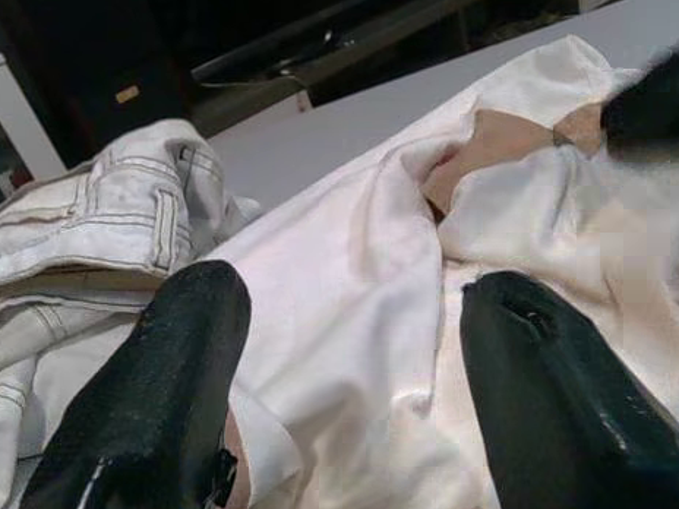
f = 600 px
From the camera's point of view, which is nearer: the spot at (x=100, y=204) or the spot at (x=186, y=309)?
The spot at (x=186, y=309).
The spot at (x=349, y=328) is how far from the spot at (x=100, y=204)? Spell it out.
One hundred ninety-nine millimetres.
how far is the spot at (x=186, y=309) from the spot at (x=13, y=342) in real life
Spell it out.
Two hundred ninety-two millimetres.
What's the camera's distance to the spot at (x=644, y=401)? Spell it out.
Sixty-eight millimetres.
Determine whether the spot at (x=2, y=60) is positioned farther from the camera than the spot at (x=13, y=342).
Yes.
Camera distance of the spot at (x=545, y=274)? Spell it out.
Two hundred thirty-five millimetres.
